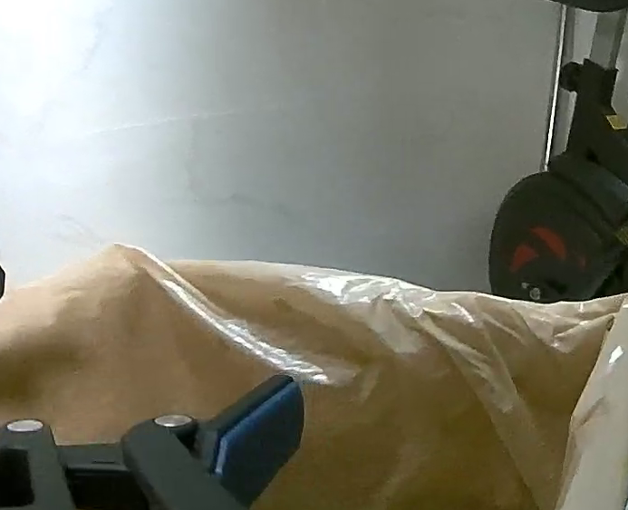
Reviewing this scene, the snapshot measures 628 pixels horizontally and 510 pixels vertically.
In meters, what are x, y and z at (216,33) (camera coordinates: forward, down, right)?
(1.184, -0.396, -0.191)

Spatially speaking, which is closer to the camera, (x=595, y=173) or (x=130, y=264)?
(x=130, y=264)

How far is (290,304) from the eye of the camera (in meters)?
0.347

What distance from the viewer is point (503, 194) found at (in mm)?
1484

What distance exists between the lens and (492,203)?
4.851 ft

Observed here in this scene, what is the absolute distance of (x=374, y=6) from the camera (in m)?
1.279

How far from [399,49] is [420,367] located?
1119 mm

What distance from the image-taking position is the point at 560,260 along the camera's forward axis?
1199 millimetres

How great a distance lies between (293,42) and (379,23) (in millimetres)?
187

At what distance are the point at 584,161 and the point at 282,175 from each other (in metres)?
0.567

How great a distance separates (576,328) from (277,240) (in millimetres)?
1080

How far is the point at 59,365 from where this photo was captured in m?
0.344

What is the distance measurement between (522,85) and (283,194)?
599 millimetres

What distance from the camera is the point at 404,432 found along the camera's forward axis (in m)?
0.324

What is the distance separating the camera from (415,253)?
4.736ft

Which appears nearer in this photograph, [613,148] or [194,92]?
[613,148]

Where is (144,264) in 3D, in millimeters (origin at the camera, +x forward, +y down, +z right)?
(395, 6, -102)

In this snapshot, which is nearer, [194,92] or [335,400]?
[335,400]

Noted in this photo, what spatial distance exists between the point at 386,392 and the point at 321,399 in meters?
0.037

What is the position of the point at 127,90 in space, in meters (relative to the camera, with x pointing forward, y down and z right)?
(1.150, -0.283, -0.341)

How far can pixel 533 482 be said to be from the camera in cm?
29.0

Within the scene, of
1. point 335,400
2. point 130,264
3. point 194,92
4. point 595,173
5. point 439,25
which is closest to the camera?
point 335,400

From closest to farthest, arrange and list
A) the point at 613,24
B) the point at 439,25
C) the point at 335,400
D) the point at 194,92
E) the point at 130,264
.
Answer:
1. the point at 335,400
2. the point at 130,264
3. the point at 613,24
4. the point at 194,92
5. the point at 439,25
